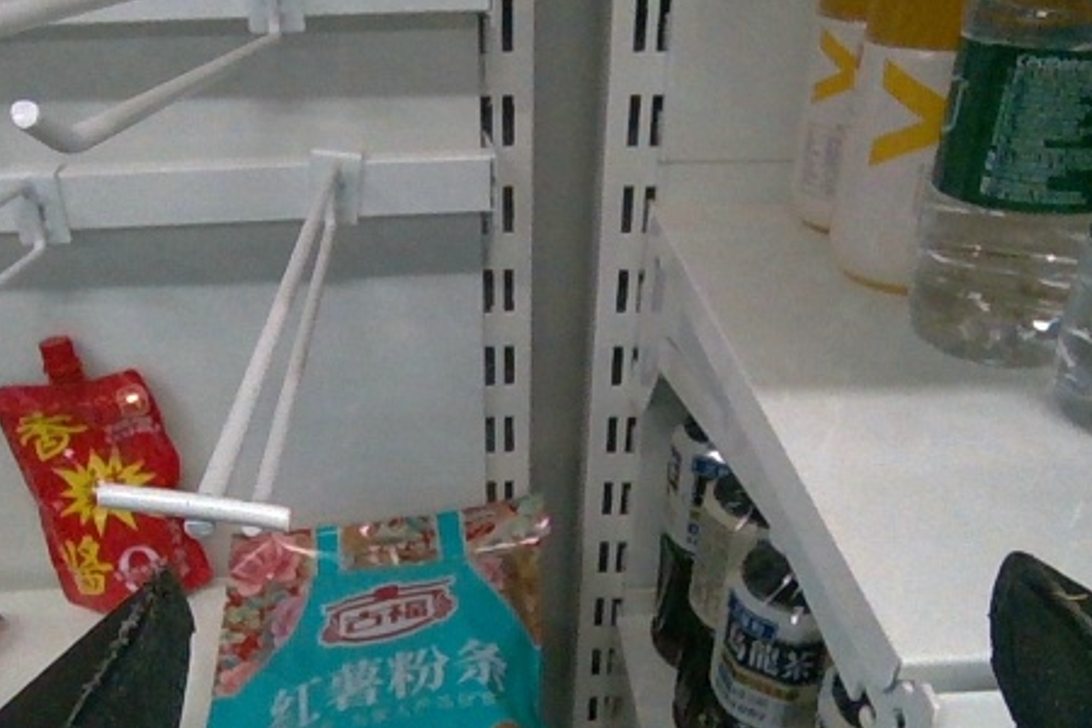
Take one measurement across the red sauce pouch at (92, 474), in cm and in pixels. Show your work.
Physical size ≈ 8.6 cm
Opposite edges: (34, 497), (170, 444)
Apparent size = √((170 - 34)² + (497 - 444)²) = 146 px
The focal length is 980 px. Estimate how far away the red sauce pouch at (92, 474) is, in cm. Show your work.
Depth = focal length · physical size / apparent size = 980 · 8.6 / 146 = 57.7 cm
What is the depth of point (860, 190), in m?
0.417
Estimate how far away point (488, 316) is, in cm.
57.9
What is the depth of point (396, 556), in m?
0.595
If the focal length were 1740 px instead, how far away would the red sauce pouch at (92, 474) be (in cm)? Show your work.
Depth = focal length · physical size / apparent size = 1740 · 8.6 / 146 = 102.5 cm
